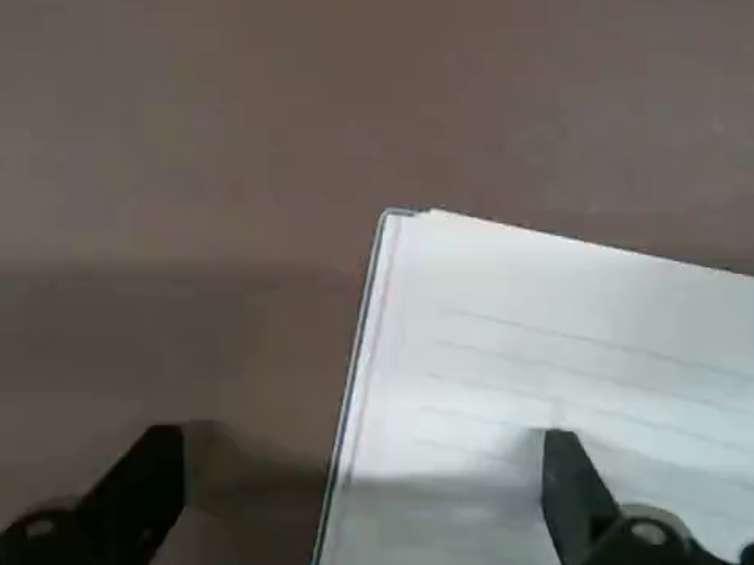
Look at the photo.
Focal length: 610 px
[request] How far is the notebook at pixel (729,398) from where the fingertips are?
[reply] Something like 0.087 metres.
